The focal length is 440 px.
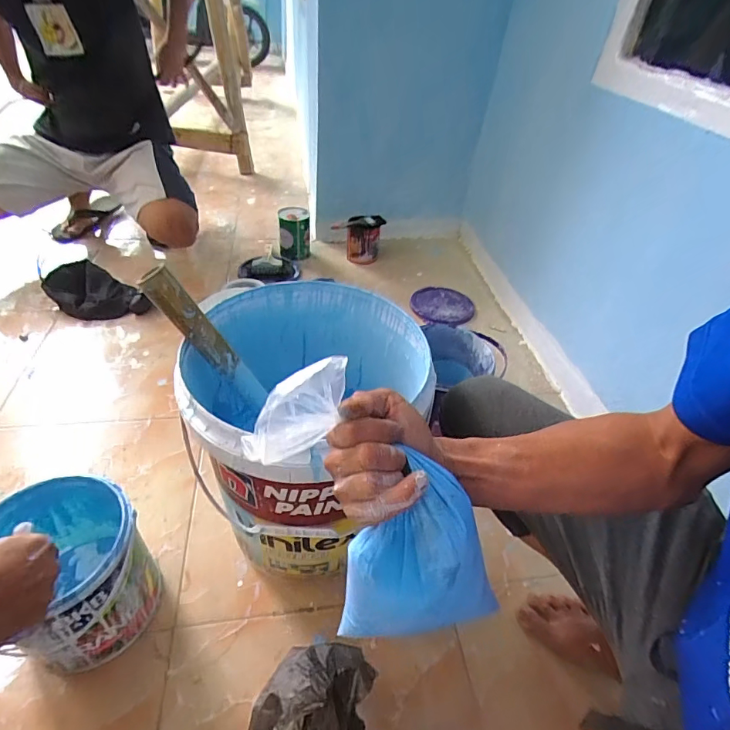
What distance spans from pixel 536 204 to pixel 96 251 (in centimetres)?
145.3

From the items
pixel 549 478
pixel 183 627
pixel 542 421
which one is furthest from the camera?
pixel 183 627

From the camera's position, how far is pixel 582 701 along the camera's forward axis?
1.931ft

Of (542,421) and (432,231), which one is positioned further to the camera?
(432,231)

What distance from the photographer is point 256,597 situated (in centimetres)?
67.0

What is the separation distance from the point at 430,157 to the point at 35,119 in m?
1.159

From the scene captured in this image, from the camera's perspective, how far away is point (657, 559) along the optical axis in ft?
1.462

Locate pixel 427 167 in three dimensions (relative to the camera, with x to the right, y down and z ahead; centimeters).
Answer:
(19.8, -63.0, 141.2)

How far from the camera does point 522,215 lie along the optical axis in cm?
146.7

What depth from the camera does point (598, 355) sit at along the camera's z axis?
1.025 metres

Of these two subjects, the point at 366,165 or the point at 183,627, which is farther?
the point at 366,165

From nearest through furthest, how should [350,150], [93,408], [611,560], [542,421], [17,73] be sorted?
[611,560] → [542,421] → [93,408] → [350,150] → [17,73]

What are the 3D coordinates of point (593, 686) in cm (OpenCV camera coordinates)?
(30.9, 43.5, 60.0)

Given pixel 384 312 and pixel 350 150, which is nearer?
pixel 384 312

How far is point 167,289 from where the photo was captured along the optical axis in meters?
0.483

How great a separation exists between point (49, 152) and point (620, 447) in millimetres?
1561

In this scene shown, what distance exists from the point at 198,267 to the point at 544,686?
57.48 inches

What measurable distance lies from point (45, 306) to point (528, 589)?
4.144 ft

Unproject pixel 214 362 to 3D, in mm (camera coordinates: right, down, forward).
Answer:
(-186, -3, 550)

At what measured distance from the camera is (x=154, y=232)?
3.846ft

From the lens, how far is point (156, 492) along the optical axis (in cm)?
79.0

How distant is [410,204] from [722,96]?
3.064 feet

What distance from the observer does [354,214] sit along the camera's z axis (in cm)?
143.9
